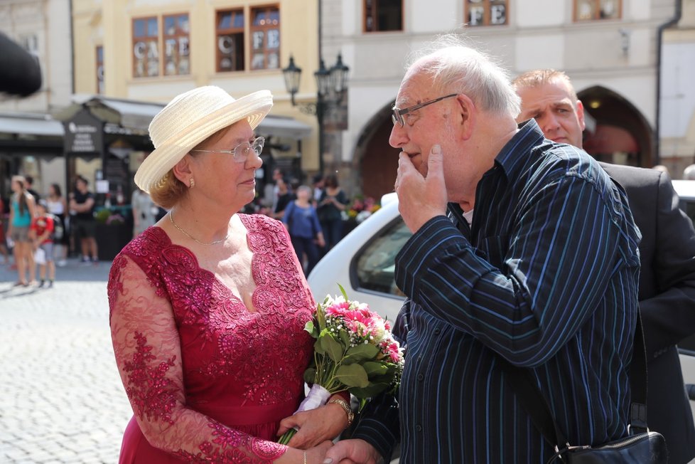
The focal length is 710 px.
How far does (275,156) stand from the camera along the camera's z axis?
20.2 m

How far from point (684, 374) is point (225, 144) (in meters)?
2.09

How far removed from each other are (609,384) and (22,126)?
20021 mm

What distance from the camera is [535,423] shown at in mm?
1646

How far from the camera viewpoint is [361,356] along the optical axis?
2.19 metres

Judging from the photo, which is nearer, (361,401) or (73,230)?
(361,401)

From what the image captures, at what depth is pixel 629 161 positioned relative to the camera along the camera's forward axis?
1992cm

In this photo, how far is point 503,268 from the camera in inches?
65.2

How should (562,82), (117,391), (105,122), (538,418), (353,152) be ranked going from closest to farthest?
(538,418)
(562,82)
(117,391)
(105,122)
(353,152)

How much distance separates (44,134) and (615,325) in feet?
66.6

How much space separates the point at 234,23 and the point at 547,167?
20.8 meters

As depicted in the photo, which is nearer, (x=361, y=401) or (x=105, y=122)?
(x=361, y=401)

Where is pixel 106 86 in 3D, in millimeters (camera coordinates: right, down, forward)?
(-7780, -4687, 22750)

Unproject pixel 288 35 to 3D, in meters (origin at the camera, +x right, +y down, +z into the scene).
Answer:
(-1.71, -5.67, 20.34)

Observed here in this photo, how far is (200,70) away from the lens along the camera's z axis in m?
21.4

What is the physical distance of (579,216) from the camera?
1.58 metres

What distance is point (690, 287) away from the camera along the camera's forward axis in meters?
2.34

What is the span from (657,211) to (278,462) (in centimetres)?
149

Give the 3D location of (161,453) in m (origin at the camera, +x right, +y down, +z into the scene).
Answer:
(-0.57, 0.67, 2.15)

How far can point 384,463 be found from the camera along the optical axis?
2.18 m

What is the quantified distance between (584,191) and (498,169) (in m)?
0.25

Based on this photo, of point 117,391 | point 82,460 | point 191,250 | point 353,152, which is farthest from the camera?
point 353,152

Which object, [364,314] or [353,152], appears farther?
[353,152]
